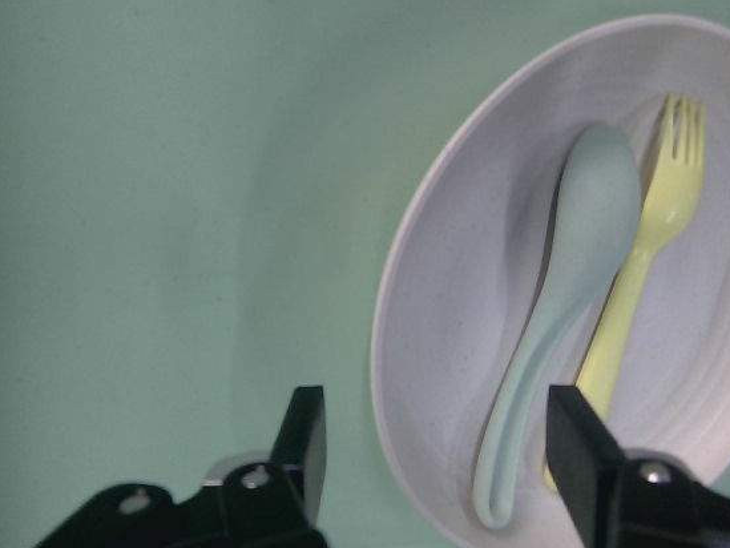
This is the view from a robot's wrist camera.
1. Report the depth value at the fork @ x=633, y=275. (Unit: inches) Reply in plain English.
It's roughly 8.9 in from the lens.
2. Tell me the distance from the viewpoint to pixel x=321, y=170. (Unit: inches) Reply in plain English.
About 7.3 in.
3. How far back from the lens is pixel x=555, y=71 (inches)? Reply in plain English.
Close to 6.9 in.
